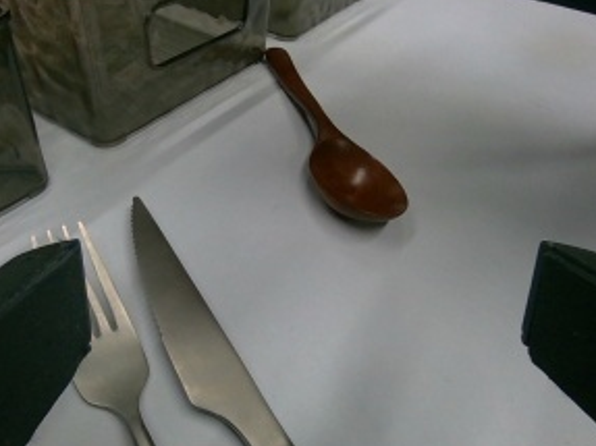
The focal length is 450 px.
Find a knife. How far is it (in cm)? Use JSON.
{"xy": [219, 384], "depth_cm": 14.7}
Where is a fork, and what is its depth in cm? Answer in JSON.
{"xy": [115, 370], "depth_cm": 14.9}
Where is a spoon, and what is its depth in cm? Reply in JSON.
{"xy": [358, 187], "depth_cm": 20.6}
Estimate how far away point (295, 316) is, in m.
0.17
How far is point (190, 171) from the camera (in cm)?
22.7
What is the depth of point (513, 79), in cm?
33.6
